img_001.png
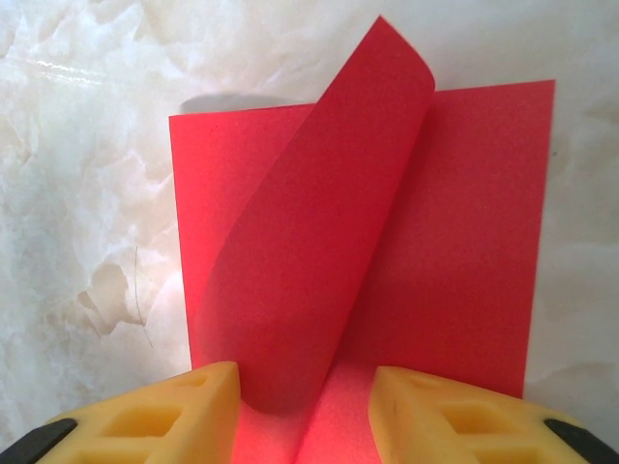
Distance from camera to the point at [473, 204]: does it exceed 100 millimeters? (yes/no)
No.

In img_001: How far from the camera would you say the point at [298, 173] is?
85 millimeters.

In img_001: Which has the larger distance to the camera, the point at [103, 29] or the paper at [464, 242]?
The point at [103, 29].

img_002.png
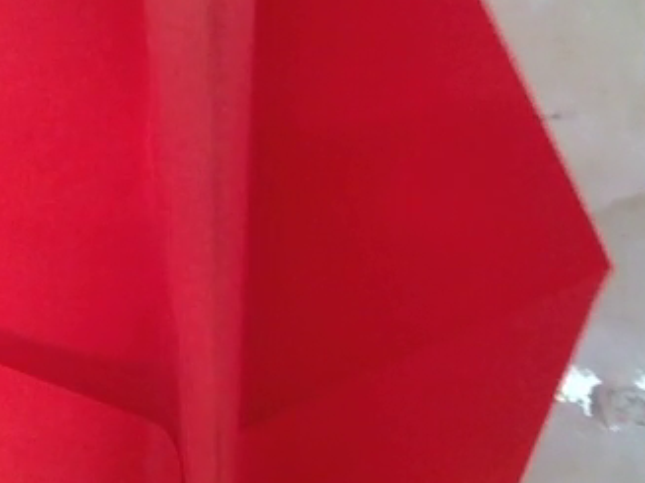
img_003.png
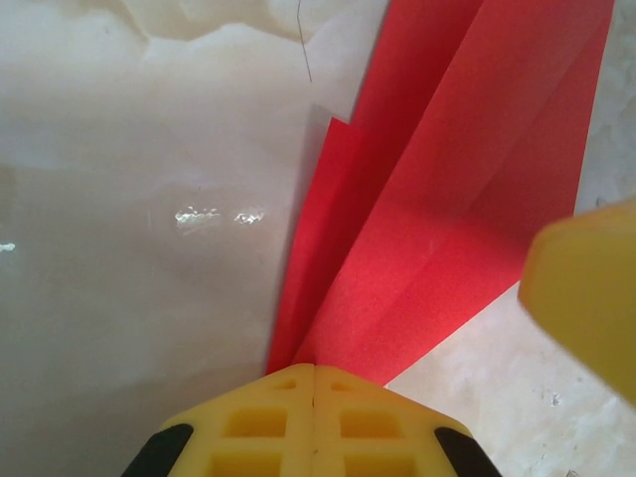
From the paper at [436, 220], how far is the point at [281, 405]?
66 millimeters.

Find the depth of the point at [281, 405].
70 millimeters.

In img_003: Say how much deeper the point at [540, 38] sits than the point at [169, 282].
45 millimeters.

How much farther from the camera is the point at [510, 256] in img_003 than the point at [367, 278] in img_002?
22 millimeters.

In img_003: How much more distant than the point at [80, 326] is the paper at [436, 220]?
36 millimeters.

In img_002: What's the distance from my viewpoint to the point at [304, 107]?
104 millimeters.

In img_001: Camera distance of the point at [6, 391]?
227 millimeters.

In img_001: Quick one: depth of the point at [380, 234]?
80 millimeters.

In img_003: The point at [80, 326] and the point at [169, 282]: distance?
18 millimeters.

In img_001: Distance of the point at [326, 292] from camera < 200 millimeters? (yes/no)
Yes.

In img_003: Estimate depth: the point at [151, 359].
79 millimeters.

